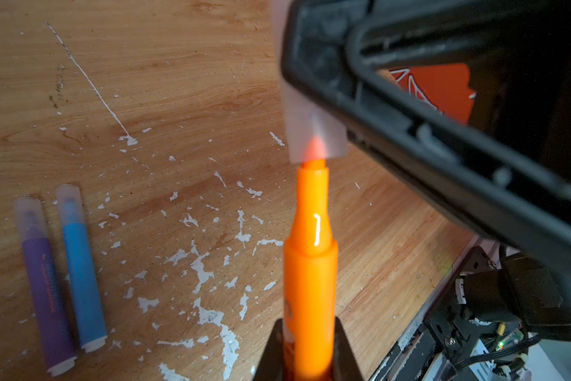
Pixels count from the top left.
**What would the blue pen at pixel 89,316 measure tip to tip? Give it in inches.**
5.3 in

